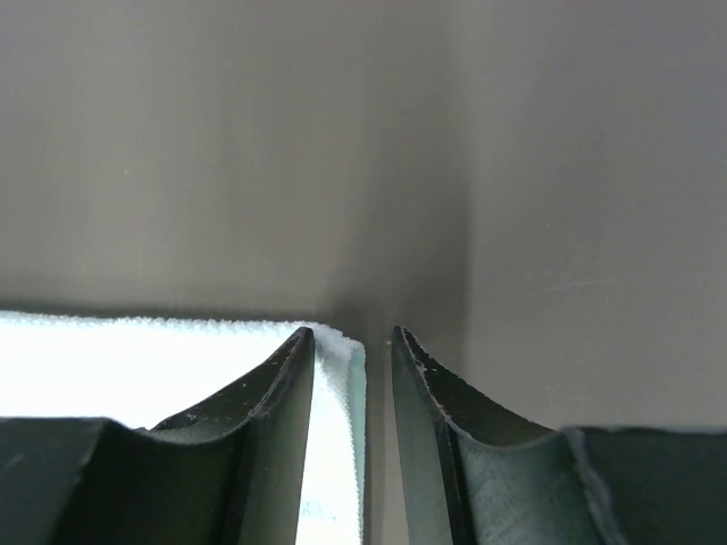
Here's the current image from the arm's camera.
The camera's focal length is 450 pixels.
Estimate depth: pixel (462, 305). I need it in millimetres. ~147 millimetres
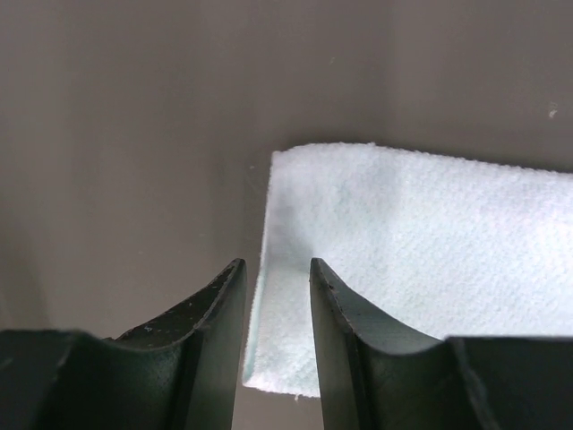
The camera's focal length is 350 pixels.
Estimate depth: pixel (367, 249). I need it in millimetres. ~174 millimetres
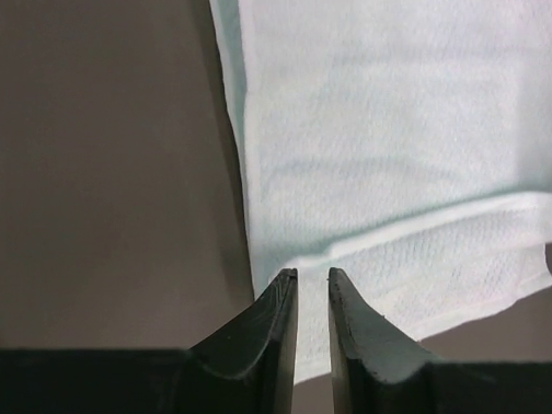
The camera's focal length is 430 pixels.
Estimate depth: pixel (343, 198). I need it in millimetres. ~228 millimetres
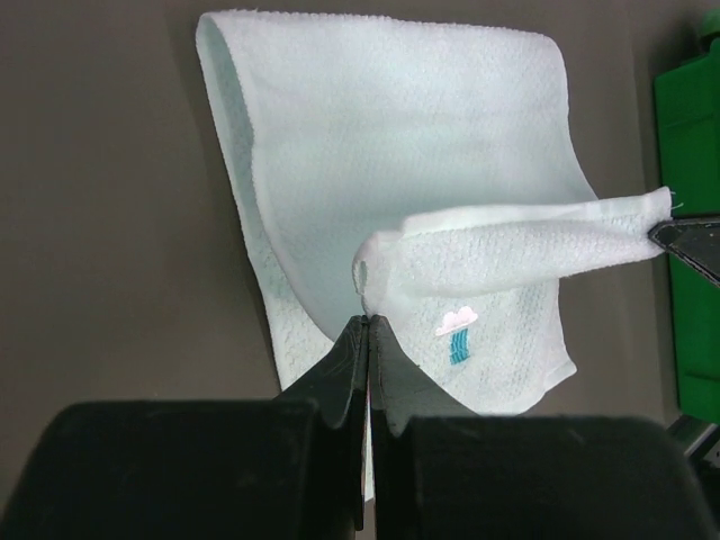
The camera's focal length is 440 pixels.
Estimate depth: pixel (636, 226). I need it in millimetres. ~249 millimetres
